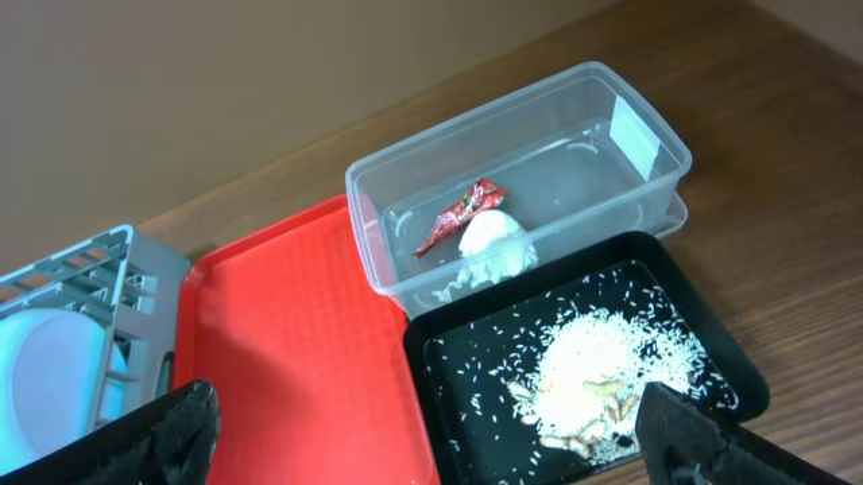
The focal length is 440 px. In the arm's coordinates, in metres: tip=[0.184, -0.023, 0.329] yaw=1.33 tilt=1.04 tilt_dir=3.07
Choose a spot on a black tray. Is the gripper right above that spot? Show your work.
Black tray: at (487, 460)
Spot straight below the gripper: below the image
Gap right in the image ≈ -0.040 m
Gap up in the image ≈ 0.029 m
Image right, in the arm's axes = (cos(yaw), sin(yaw)) = (cos(1.33), sin(1.33)) = (0.238, 0.971)
Image up, in the arm's axes = (-sin(yaw), cos(yaw)) = (-0.971, 0.238)
Move = gap right × image right + gap up × image up = -0.040 × (0.238, 0.971) + 0.029 × (-0.971, 0.238) = (-0.038, -0.032) m
Goal = tip + move = (0.184, -0.023) + (-0.038, -0.032) = (0.146, -0.055) m
Distance to move = √((-0.038)² + (-0.032)²) = 0.050 m
Lined up (within 0.02 m)? 0.050 ≥ 0.02, so no
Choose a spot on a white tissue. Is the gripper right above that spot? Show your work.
White tissue: at (492, 228)
Spot straight below the gripper: below the image
Gap right in the image ≈ -0.014 m
Gap up in the image ≈ 0.250 m
Image right, in the arm's axes = (cos(yaw), sin(yaw)) = (cos(1.33), sin(1.33)) = (0.238, 0.971)
Image up, in the arm's axes = (-sin(yaw), cos(yaw)) = (-0.971, 0.238)
Move = gap right × image right + gap up × image up = -0.014 × (0.238, 0.971) + 0.250 × (-0.971, 0.238) = (-0.246, 0.046) m
Goal = tip + move = (0.184, -0.023) + (-0.246, 0.046) = (-0.062, 0.023) m
Distance to move = √((-0.246)² + 0.046²) = 0.250 m
Lined up (within 0.02 m)? 0.250 ≥ 0.02, so no
